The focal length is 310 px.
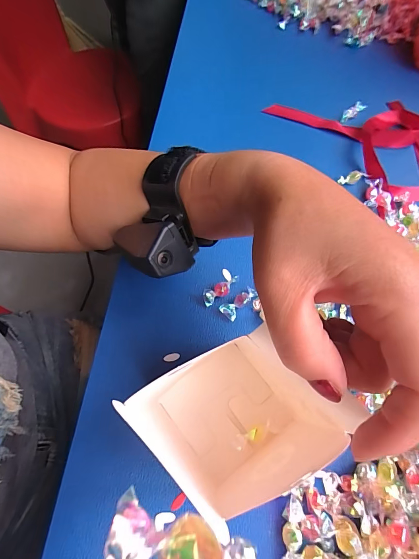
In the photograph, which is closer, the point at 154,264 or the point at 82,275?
the point at 154,264

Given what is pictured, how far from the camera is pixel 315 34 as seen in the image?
18.98 inches

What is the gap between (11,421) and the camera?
0.255 metres

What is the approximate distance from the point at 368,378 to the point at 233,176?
4.89 inches

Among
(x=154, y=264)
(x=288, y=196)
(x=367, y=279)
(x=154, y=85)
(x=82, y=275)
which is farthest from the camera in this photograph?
(x=82, y=275)

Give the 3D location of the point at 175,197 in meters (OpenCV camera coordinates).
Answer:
(-0.022, -0.054, 0.212)

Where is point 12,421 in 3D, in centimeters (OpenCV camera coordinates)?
(-16.2, 11.9, 25.7)

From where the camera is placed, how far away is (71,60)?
3.276 feet

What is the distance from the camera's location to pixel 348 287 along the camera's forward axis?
4.79 inches

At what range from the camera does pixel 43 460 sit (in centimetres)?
38.7

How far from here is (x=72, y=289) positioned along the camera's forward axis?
125.6cm

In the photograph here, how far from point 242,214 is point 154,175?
7.8cm

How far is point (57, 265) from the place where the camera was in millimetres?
1207

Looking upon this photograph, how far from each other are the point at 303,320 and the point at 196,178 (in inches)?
4.64

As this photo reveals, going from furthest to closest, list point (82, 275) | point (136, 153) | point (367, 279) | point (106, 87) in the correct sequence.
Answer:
point (82, 275)
point (106, 87)
point (136, 153)
point (367, 279)

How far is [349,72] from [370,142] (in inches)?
9.43

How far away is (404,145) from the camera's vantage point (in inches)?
14.81

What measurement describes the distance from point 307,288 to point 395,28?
57.0cm

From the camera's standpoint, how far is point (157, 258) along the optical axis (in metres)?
0.193

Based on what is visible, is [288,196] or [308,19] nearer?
[288,196]

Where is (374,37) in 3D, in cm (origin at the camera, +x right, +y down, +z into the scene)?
(24.6, -35.5, 46.1)

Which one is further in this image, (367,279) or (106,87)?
(106,87)
